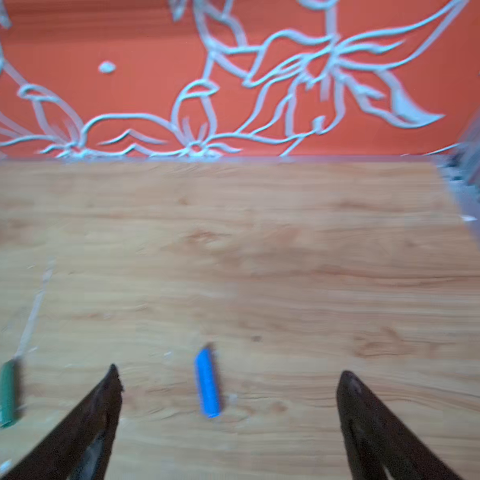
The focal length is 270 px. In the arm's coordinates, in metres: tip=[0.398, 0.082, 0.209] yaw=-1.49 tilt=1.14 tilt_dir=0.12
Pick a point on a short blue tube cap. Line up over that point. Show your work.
Short blue tube cap: at (207, 383)
Going straight down, the gripper lands at: (245, 432)
Offset right in the image ≈ -0.035 m
Offset up in the image ≈ 0.037 m
Image right, in the arm's axes = (cos(yaw), sin(yaw)) = (cos(-1.49), sin(-1.49)) = (0.081, -0.997)
Image up, in the arm's axes = (-sin(yaw), cos(yaw)) = (0.997, 0.081)
Move = offset right * image right + offset up * image up = -0.035 * (0.081, -0.997) + 0.037 * (0.997, 0.081) = (0.034, 0.038) m
New position = tip + move = (0.398, 0.082) + (0.034, 0.038) = (0.432, 0.120) m
Distance to move = sqrt(0.034^2 + 0.038^2) = 0.051 m
Lined up to begin with (within 0.02 m)? 0.051 >= 0.02, so no
